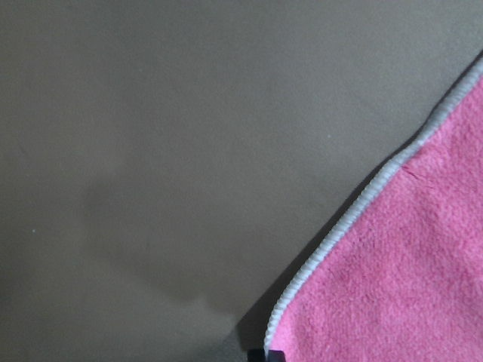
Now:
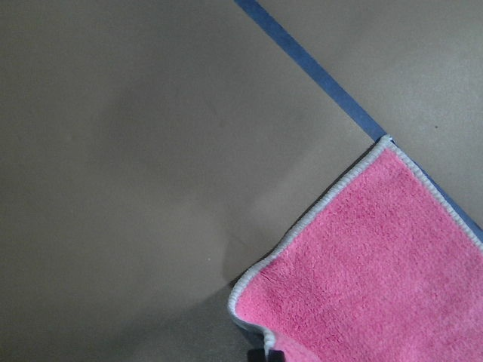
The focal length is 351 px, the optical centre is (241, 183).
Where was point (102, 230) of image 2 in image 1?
[177, 109]
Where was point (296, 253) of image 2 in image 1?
[453, 136]
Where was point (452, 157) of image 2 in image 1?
out of view
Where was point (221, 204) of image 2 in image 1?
[341, 68]
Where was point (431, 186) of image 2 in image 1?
out of view
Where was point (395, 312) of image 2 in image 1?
out of view
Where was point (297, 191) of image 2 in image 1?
[451, 44]
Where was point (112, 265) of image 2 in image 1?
[193, 159]
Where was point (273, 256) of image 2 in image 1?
[418, 141]
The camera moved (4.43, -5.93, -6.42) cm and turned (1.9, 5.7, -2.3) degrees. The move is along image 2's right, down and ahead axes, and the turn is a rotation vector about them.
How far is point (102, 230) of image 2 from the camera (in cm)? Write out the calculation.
Same point in image 1: (177, 109)
Lens distortion: small
Corrected for the turn = (177, 109) rotated by (-1.9, -5.7, 2.3) degrees = (144, 116)
Disparity in y = 116 − 230 = -114 px
Pixels from centre = 116 − 183 = -67 px
Depth = (focal length × move down − pixels from centre × move ahead) / disparity = (351 × (-5.93) − (-67) × (-6.42)) / (-114) = (-2081.43 − 430.14) / (-114) = -2511.57 / (-114) = 22.0 cm
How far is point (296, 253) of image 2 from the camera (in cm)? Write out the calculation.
Same point in image 1: (453, 136)
Lens distortion: small
Corrected for the turn = (453, 136) rotated by (-1.9, -5.7, 2.3) degrees = (409, 157)
Disparity in x = 409 − 296 = 113 px
Pixels from centre = 409 − 241 = 168 px
Depth = (focal length × move right − pixels from centre × move ahead) / disparity = (351 × 4.43 − 168 × (-6.42)) / 113 = (1554.93 − (-1078.56)) / 113 = 2633.49 / 113 = 23.3 cm
